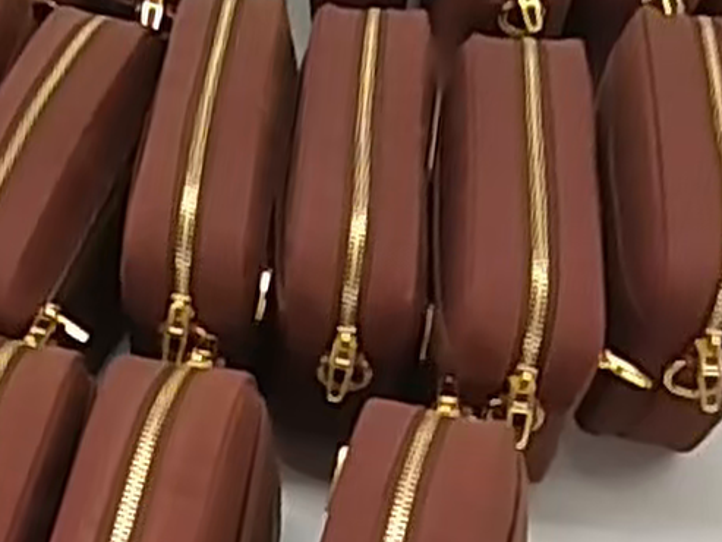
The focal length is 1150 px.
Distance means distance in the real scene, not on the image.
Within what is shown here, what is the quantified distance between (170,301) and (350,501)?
12.7cm

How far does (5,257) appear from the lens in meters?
0.458

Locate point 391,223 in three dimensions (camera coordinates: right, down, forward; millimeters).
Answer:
(12, -19, 473)

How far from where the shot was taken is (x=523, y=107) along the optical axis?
512 mm

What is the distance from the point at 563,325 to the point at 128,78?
234 millimetres

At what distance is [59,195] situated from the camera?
487 mm

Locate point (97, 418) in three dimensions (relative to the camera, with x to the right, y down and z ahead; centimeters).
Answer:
(-9.6, 5.4, 41.2)

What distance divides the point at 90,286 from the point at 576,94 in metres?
0.229

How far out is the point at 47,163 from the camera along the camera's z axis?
1.604ft

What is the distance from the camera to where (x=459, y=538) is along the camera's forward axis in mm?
378

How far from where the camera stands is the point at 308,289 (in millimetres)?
467

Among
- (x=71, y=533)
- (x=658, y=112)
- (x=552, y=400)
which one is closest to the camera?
(x=71, y=533)

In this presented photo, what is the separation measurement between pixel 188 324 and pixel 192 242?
1.33 inches

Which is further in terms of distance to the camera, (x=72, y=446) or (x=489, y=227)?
(x=489, y=227)

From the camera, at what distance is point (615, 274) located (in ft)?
1.615

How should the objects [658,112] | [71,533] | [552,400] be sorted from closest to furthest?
[71,533], [552,400], [658,112]

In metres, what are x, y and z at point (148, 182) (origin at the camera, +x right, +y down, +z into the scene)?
(-0.090, -0.038, 0.481)

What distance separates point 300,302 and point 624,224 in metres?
0.143

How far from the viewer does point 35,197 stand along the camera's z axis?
478 mm

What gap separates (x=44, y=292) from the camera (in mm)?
476

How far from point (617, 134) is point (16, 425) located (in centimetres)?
30.1

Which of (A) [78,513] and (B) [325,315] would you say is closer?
(A) [78,513]

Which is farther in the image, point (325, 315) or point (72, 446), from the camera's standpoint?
point (325, 315)
